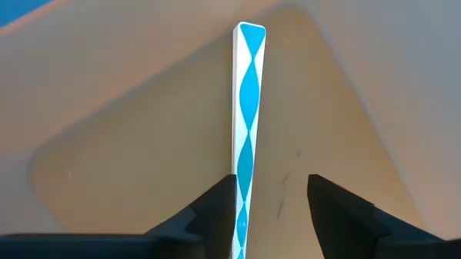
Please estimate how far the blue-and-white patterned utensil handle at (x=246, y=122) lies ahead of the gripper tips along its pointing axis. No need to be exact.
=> 3 centimeters in the pointing direction.
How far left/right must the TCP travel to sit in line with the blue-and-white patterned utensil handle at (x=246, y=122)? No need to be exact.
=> 1 centimeter to the left or so.
